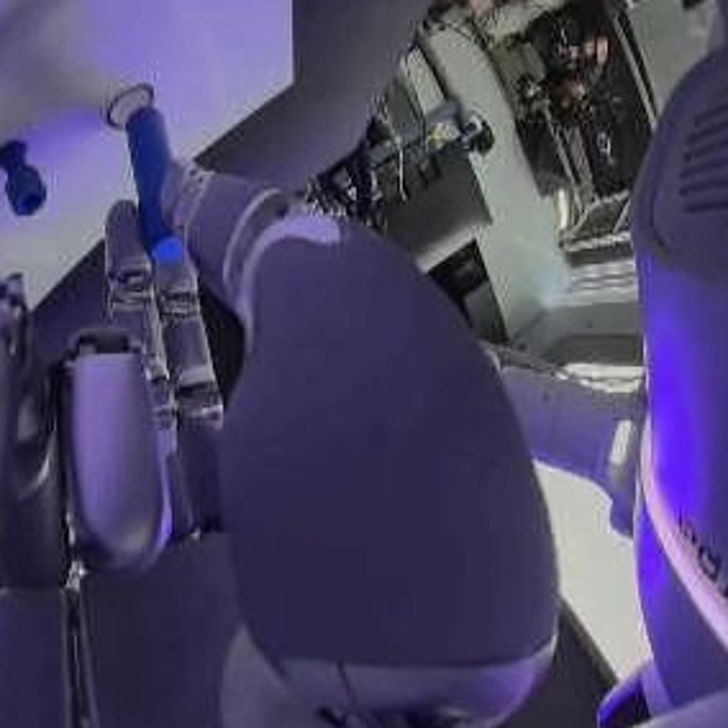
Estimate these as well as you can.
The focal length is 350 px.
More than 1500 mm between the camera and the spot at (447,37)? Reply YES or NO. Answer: YES
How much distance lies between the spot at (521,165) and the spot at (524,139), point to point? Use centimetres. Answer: 18.0 cm
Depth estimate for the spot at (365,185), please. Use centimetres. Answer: 77.7 cm
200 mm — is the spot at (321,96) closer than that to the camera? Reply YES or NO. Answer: NO
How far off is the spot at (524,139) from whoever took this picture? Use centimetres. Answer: 271.3 cm
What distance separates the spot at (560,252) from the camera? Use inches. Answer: 117.6 in
